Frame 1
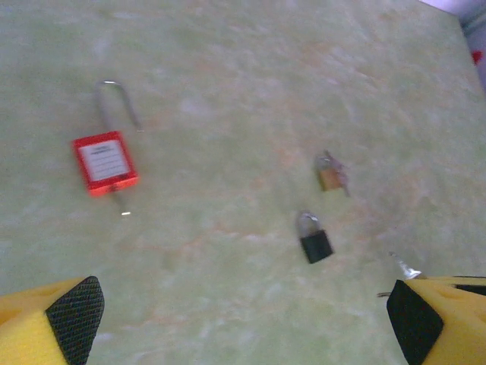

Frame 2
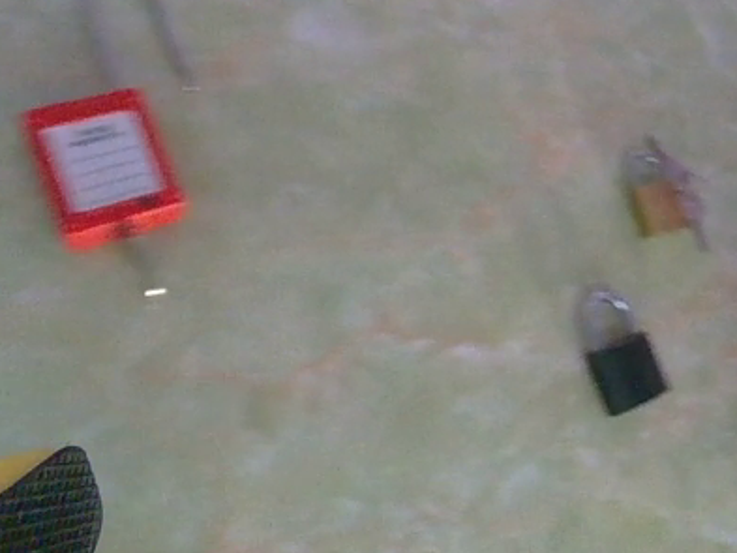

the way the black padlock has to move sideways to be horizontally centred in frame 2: left.
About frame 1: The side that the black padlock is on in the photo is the right.
